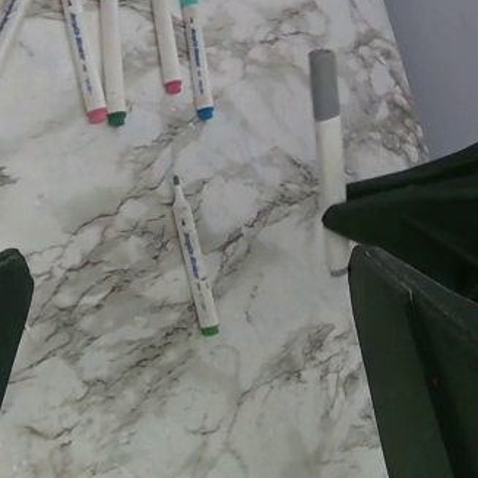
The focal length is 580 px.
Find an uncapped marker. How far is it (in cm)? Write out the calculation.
Location: (193, 262)
Opposite edges: (173, 178), (212, 334)
Span in the image = √((212 - 173)² + (334 - 178)²) = 161 px
Real span ≈ 11.0 cm
Depth = focal length · real span / span in the image = 580 · 11.0 / 161 = 39.6 cm
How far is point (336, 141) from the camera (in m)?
0.267
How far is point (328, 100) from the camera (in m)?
0.257
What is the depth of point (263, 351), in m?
0.433
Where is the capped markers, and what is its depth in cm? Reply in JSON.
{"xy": [110, 35], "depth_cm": 38.6}
